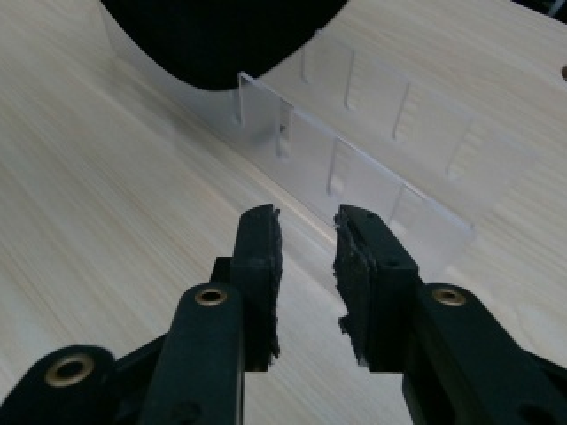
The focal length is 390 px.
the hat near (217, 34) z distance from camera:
0.201 m
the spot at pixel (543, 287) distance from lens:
0.226 m
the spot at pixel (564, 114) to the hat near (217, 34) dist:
0.290 m
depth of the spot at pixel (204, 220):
0.229 m
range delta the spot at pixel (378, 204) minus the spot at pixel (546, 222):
-0.064 m
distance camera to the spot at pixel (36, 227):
0.216 m
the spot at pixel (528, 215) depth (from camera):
0.255 m
